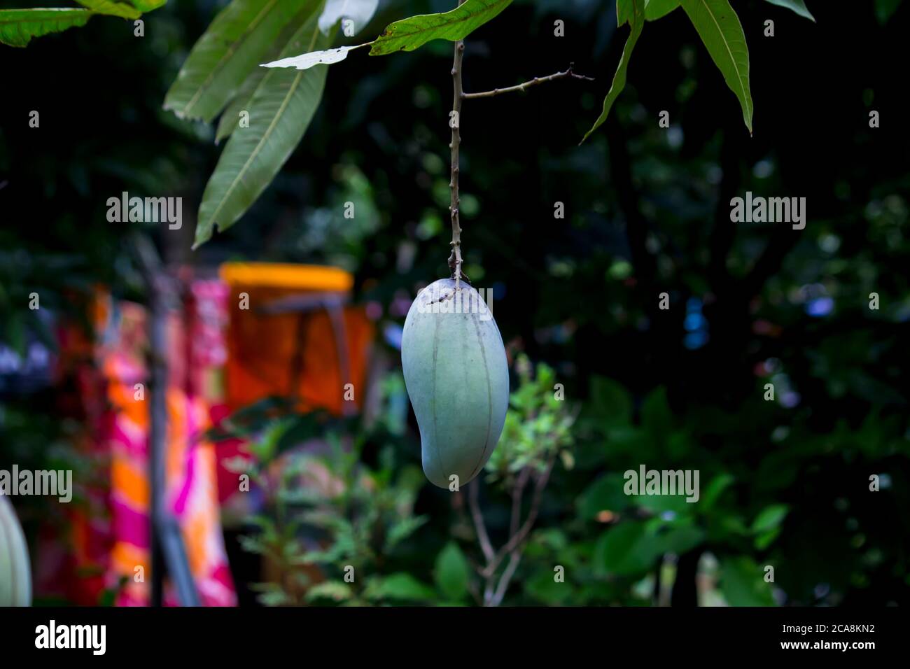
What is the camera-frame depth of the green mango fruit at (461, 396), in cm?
50.3
